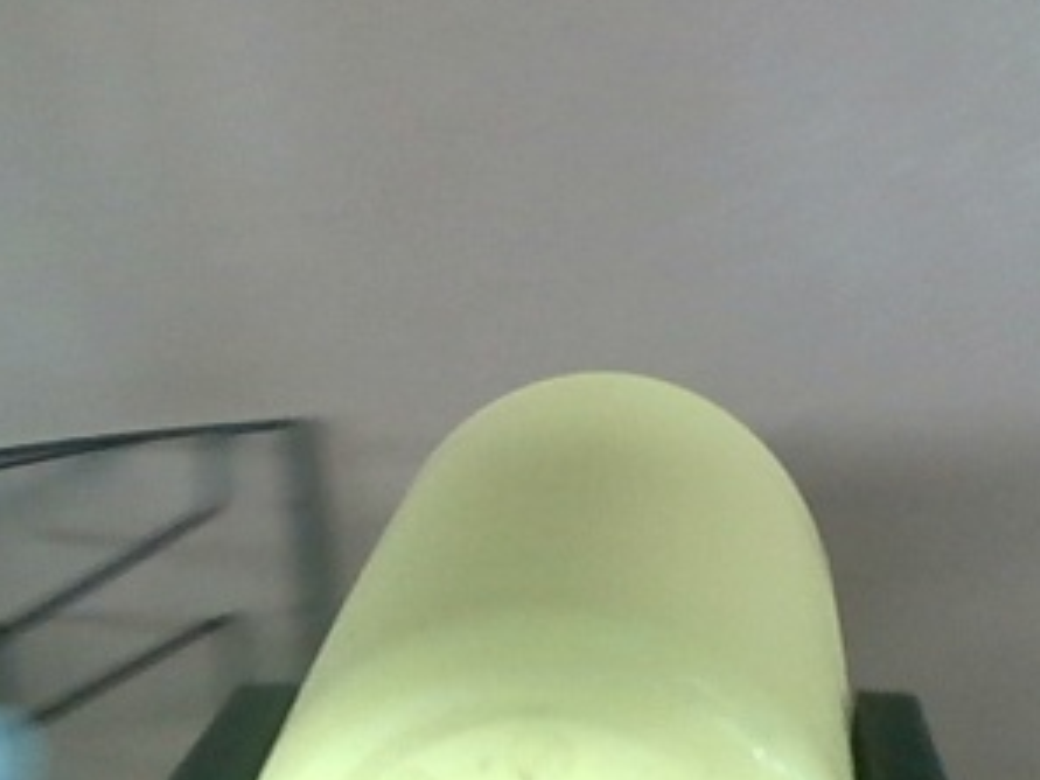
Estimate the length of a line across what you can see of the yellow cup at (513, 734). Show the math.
True span ≈ 5.2 cm
Opposite edges: (285, 734), (845, 734)
Span in the image = 845 − 285 = 560 px
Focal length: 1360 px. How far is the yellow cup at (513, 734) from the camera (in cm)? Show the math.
Distance = focal length × true span ÷ span in the image = 1360 × 5.2 ÷ 560 = 12.6 cm
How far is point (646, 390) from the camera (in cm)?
19.7
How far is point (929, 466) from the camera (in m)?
0.357
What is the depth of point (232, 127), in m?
0.395
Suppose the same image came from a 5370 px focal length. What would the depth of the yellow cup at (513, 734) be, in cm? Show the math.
Distance = focal length × true span ÷ span in the image = 5370 × 5.2 ÷ 560 = 49.9 cm
